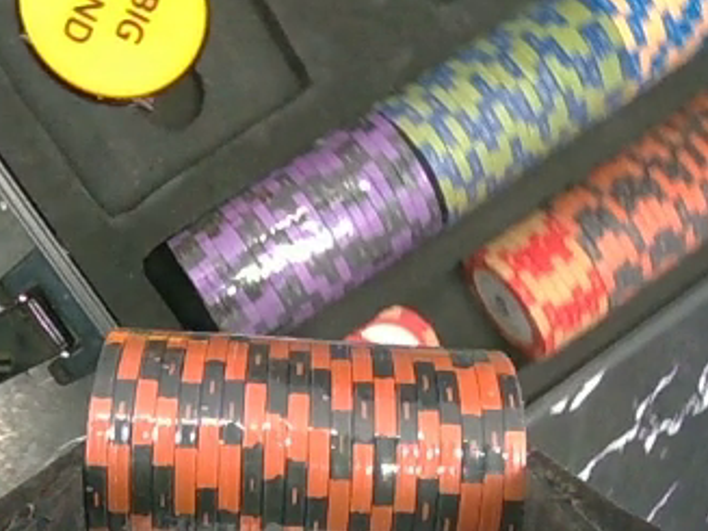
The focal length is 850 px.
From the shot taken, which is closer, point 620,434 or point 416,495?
point 416,495

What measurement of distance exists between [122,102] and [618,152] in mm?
145

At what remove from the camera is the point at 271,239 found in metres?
0.219

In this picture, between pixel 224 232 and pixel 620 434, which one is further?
pixel 620 434

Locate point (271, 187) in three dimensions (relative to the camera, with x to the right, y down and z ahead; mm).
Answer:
(-22, -20, 227)

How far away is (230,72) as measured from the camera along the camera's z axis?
24.1 centimetres

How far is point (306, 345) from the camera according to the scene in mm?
139

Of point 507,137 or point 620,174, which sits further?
point 620,174

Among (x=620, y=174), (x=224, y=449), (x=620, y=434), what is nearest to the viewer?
(x=224, y=449)

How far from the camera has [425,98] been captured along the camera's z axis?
0.763ft

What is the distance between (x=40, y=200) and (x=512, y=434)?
0.142 metres

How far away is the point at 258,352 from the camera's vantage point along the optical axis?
0.135m

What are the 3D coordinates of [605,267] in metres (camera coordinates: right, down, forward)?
(0.071, 0.001, 0.245)

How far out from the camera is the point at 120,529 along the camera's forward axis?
0.126 m

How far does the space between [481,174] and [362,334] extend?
2.25 inches

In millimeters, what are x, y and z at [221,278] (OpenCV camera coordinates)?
(-34, 4, 216)

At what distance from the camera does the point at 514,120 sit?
9.19 inches

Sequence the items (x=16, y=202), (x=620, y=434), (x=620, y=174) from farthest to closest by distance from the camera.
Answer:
(x=620, y=434) > (x=620, y=174) > (x=16, y=202)

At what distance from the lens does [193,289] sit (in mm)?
225

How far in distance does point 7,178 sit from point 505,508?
15.4cm

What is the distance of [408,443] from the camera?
0.128 metres

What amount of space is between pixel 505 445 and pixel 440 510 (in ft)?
0.047
